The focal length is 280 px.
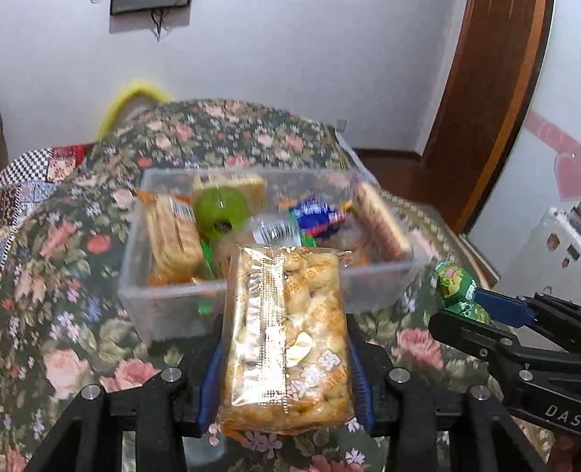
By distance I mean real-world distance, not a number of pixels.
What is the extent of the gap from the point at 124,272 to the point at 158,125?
500 mm

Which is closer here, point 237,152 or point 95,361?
point 95,361

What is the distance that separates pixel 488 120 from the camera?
1.46 m

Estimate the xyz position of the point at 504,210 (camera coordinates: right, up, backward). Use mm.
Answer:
(1003, 135, -1034)

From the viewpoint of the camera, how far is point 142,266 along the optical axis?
0.19 metres

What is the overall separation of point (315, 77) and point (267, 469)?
1788mm

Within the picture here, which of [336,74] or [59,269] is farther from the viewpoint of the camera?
[336,74]

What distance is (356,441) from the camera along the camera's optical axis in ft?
0.54

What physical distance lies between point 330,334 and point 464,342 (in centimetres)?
8.1

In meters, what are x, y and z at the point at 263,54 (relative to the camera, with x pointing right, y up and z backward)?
(-0.145, 1.004, -1.311)

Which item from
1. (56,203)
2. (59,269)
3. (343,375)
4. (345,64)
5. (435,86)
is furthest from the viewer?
(435,86)

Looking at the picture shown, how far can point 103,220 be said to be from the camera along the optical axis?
297 millimetres

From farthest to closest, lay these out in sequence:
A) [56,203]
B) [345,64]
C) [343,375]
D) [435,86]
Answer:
[435,86]
[345,64]
[56,203]
[343,375]

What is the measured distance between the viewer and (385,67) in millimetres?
1598

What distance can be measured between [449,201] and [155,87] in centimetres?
210.8

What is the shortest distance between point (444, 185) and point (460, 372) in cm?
210.4

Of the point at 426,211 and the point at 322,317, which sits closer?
the point at 322,317

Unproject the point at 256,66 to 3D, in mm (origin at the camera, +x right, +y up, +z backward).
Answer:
(-185, 946, -1350)

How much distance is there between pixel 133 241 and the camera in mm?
186

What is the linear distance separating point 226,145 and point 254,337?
56.3 cm

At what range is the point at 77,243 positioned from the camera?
9.86 inches

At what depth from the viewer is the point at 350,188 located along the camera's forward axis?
338mm

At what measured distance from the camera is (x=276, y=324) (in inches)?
3.80
